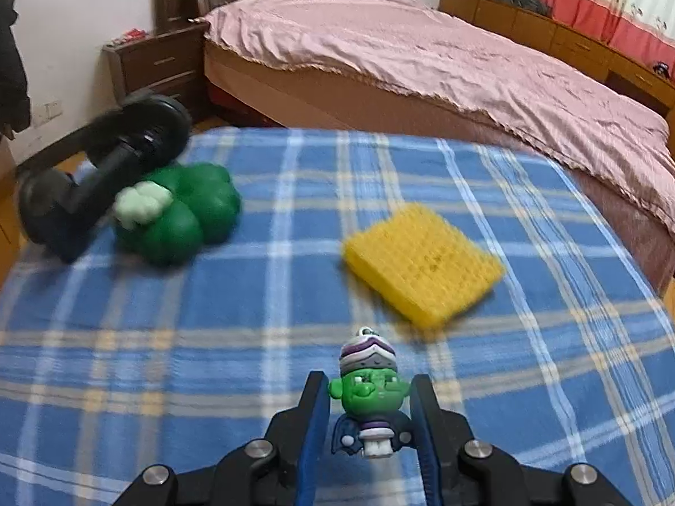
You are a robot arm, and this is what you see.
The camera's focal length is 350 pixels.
If the photo were rotated 180 degrees, which side would the green clover-shaped toy end up on, right or left?

Right.

In a 1x2 grid whose cells are indexed by decreasing x, which cell contains the green clover-shaped toy, column 1 or column 0?

Column 1.

